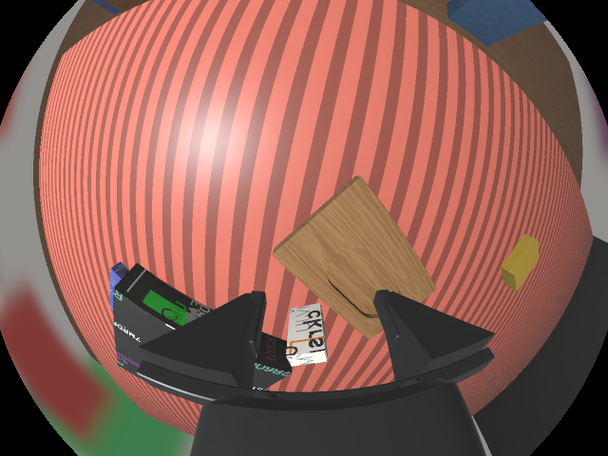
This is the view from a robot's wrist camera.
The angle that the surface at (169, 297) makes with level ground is 90 deg.
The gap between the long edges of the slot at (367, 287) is 36 millimetres.
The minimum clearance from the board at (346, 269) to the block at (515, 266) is 119 millimetres.
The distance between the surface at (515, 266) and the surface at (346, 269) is 211 millimetres.
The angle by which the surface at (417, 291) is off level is 0 deg.
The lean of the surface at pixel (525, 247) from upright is 1 deg.
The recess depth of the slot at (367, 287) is 5 millimetres.
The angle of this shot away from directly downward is 17 deg.
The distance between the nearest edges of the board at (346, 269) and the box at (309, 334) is 8 millimetres.
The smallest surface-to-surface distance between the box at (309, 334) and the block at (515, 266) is 219 millimetres.
